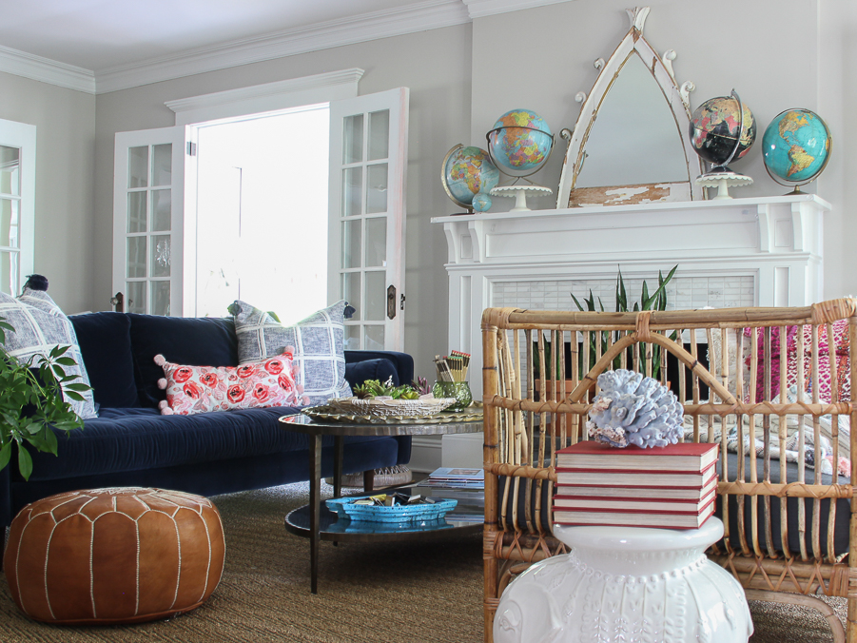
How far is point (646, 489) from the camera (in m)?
1.344
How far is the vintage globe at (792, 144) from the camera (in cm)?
369.3
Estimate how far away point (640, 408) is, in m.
1.367
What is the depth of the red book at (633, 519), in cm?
134.1
